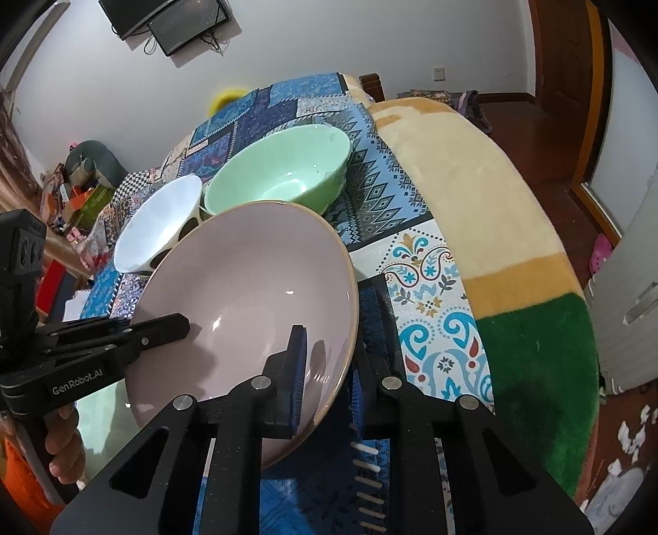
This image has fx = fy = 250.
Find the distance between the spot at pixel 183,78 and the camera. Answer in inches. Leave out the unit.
37.8

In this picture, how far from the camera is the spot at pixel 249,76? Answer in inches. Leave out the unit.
41.5

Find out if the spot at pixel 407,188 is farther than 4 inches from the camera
Yes

